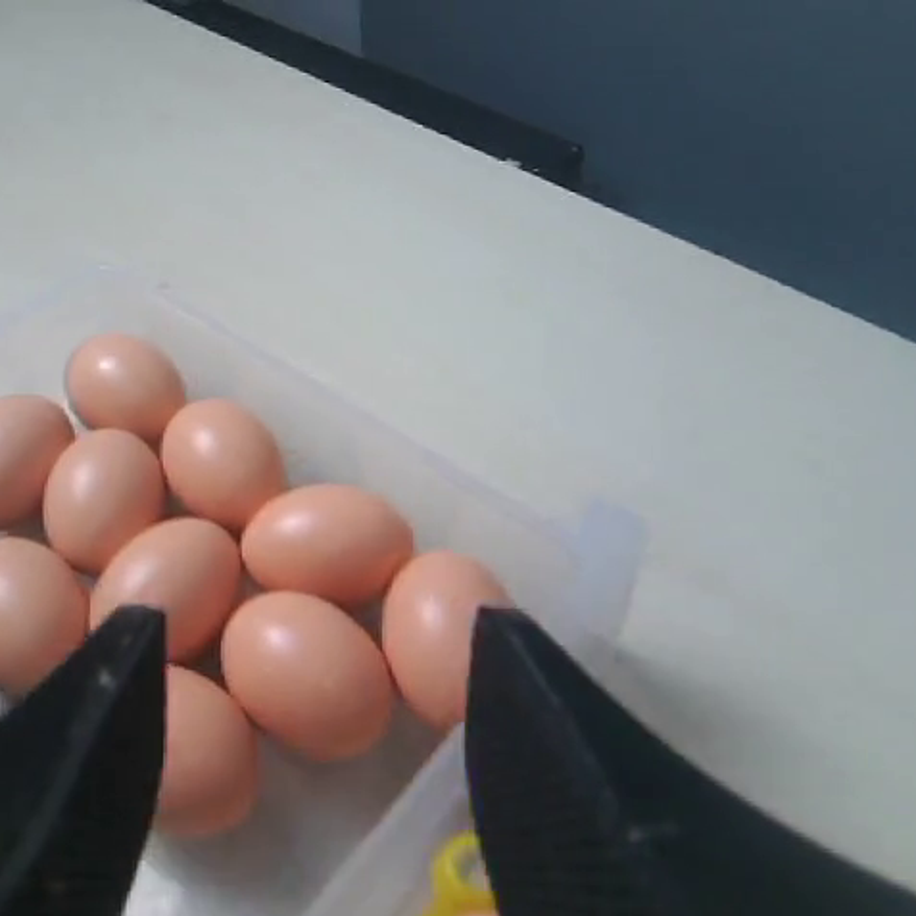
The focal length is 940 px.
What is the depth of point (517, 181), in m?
0.525
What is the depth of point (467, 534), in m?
0.310
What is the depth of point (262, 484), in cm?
33.4
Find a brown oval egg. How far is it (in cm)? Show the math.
Position in the image: (306, 673)
Endpoints: (241, 607), (375, 742)
Size in the image = sqrt((375 - 241)^2 + (742 - 607)^2) = 190 px
Actual size ≈ 5.6 cm
Depth = focal length * actual size / size in the image = 940 * 5.6 / 190 = 27.7 cm
